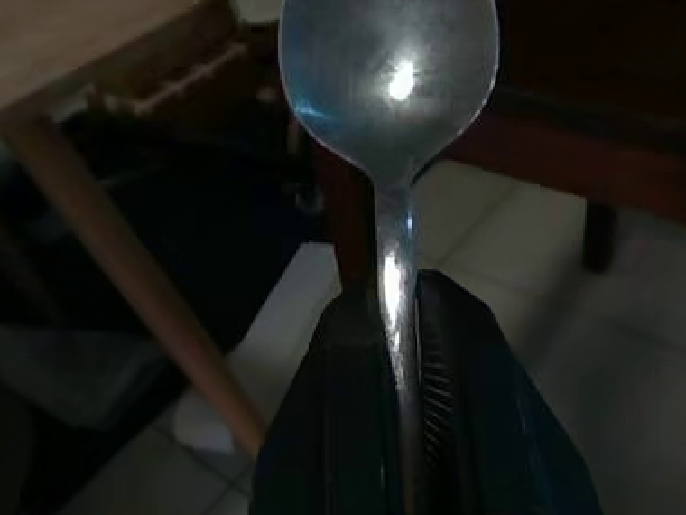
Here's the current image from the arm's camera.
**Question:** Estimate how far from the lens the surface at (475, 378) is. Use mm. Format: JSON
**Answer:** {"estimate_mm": 81}

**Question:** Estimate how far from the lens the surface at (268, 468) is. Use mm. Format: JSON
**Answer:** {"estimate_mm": 74}

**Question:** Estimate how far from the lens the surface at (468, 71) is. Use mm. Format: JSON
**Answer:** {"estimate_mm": 117}

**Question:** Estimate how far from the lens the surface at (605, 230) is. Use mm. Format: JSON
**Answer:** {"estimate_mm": 1133}

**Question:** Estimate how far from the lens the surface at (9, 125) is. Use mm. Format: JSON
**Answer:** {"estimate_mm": 475}

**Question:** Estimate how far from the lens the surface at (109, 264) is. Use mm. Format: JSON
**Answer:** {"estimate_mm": 676}

